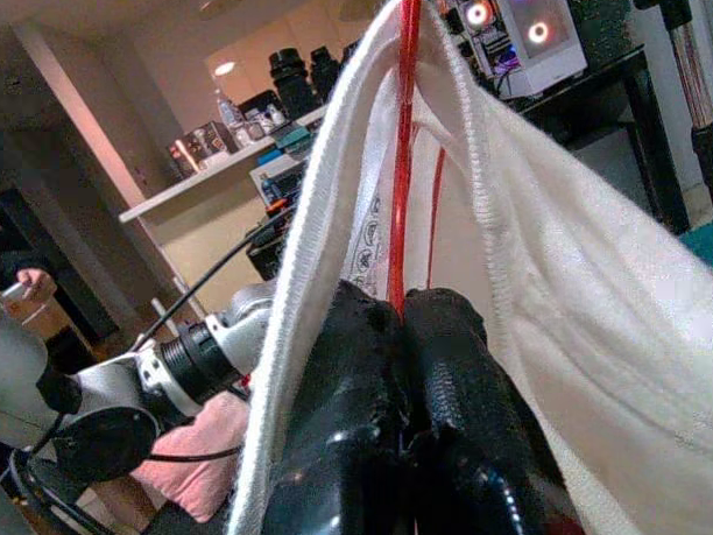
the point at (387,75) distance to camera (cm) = 11
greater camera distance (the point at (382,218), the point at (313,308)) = point at (382,218)
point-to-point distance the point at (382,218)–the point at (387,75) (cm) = 3
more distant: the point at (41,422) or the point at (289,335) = point at (41,422)
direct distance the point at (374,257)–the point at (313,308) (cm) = 5
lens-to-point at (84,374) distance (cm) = 33
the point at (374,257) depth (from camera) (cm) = 12
